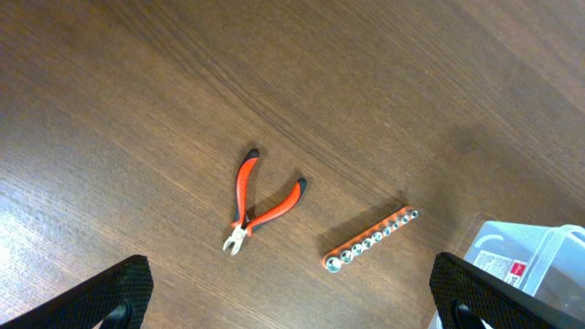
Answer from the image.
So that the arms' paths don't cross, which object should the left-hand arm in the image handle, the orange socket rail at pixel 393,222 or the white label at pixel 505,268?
the orange socket rail
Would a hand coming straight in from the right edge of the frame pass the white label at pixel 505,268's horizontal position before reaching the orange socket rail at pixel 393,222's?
yes
